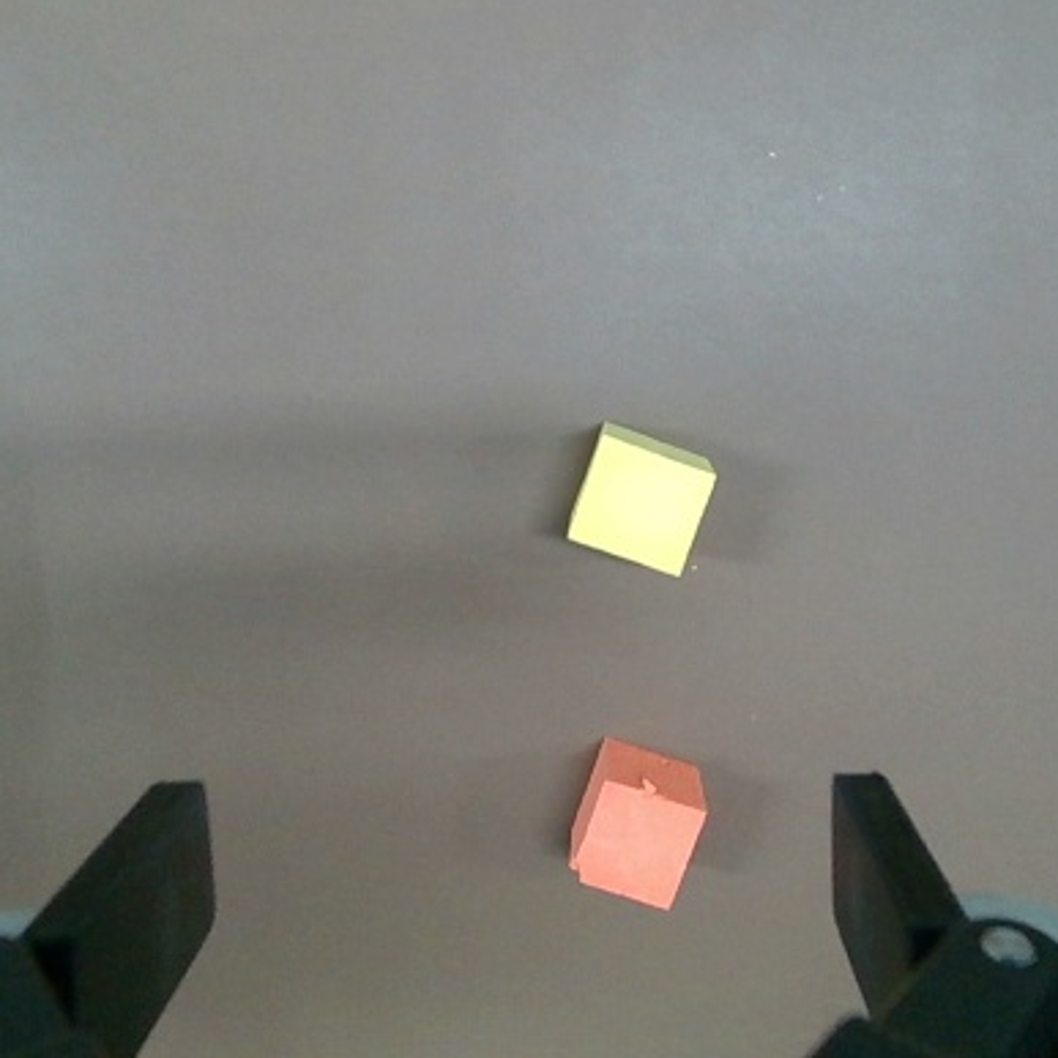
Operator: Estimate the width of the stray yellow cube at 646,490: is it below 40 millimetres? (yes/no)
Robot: No.
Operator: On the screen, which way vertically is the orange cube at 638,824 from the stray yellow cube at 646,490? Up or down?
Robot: Down.
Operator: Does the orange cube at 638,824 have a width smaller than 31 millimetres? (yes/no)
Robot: No.
